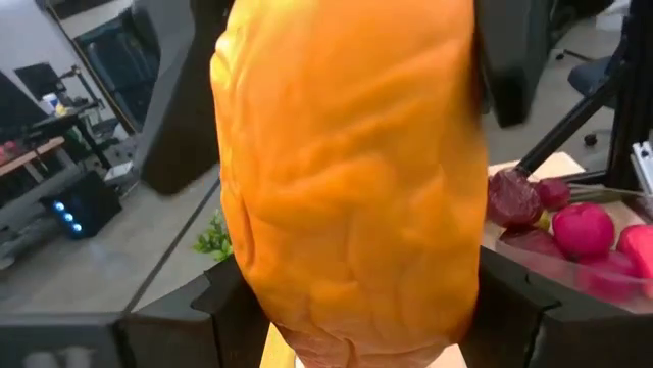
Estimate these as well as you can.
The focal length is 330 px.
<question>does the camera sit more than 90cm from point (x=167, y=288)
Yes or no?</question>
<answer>Yes</answer>
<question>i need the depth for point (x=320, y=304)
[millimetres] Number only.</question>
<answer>70</answer>
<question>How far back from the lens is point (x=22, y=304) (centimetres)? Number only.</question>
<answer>247.2</answer>
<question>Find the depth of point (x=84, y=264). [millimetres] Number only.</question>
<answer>2733</answer>
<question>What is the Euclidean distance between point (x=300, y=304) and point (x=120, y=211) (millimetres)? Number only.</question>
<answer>4030</answer>
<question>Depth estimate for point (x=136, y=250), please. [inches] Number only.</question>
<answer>105.4</answer>
